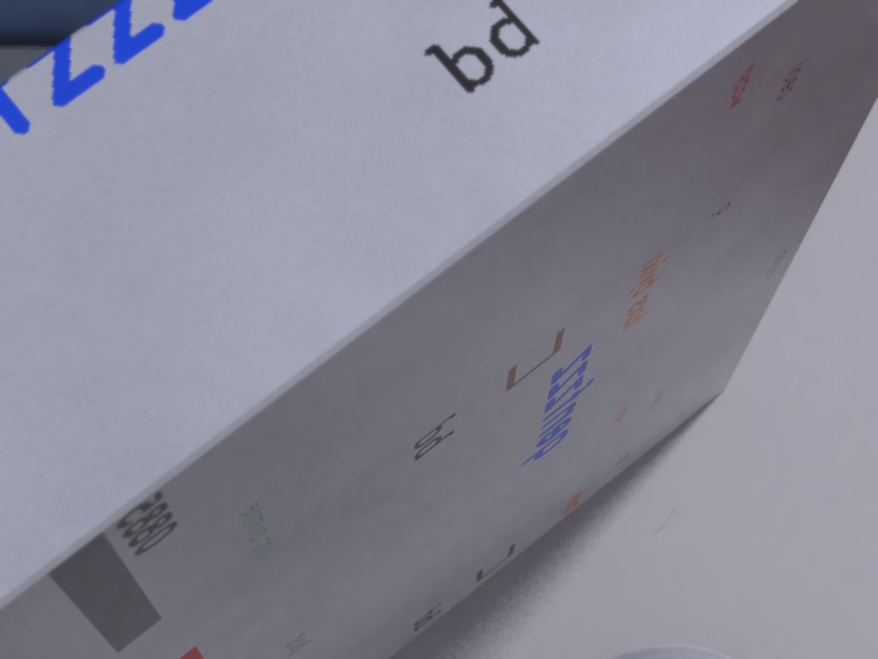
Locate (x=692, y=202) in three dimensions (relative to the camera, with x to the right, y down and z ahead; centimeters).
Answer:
(4.1, -2.0, 33.5)

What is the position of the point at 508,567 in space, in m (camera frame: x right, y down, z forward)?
(0.018, 0.061, 0.535)

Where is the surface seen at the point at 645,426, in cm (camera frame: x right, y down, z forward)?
(5.0, 2.3, 50.5)

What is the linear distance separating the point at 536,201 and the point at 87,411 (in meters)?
0.063

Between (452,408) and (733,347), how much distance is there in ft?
0.580

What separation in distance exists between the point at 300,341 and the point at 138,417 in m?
0.022

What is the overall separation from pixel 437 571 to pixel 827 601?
0.122m

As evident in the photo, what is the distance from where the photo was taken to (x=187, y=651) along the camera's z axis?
1.144ft

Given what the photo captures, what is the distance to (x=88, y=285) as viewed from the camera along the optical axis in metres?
0.264

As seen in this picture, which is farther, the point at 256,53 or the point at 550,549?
the point at 550,549

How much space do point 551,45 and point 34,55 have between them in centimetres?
32.9

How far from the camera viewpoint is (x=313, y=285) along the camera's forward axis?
264 mm

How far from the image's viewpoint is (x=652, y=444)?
0.542 metres

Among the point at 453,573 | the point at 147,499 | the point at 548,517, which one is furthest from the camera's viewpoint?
the point at 548,517

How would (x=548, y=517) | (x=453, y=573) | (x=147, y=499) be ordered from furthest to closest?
(x=548, y=517)
(x=453, y=573)
(x=147, y=499)

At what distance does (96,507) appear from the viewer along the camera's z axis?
255mm

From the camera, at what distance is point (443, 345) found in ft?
0.978

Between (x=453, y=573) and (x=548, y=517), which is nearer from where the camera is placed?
(x=453, y=573)

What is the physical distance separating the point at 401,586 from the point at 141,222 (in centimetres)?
19.6

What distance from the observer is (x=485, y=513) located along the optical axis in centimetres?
44.6

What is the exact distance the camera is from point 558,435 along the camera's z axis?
429 millimetres

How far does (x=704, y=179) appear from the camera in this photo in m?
0.327
